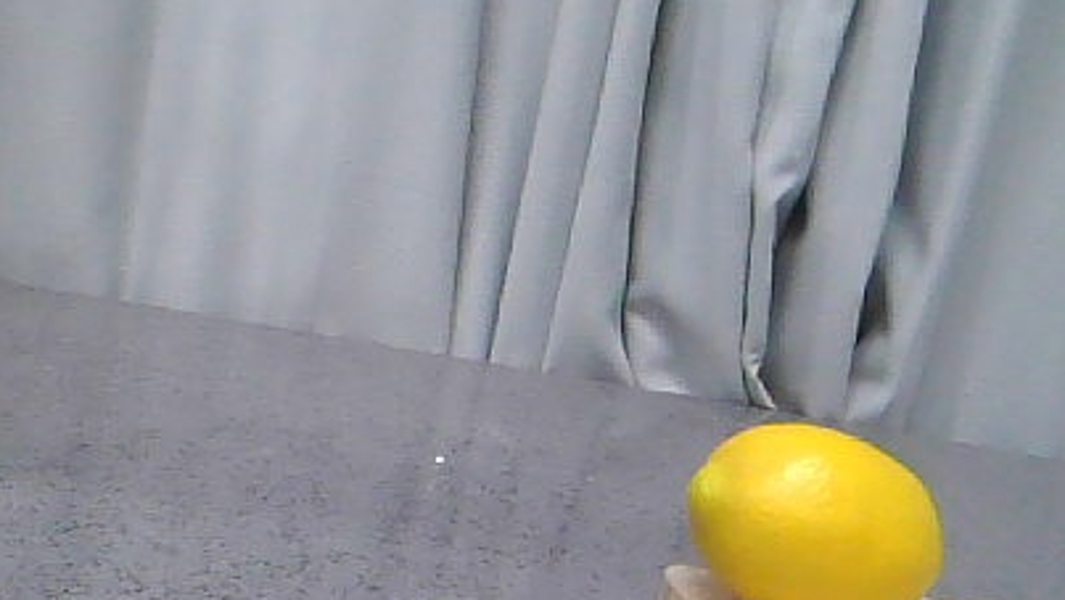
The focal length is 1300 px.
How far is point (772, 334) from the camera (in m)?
0.802
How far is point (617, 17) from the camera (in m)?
0.729
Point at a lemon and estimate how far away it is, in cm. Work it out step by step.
Location: (817, 529)
Edge pixels: (690, 485), (938, 567)
Size in the image = √((938 - 690)² + (567 - 485)²) = 261 px
Real size ≈ 8.2 cm
Distance from the camera = focal length · real size / size in the image = 1300 · 8.2 / 261 = 40.8 cm
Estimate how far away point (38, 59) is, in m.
0.726
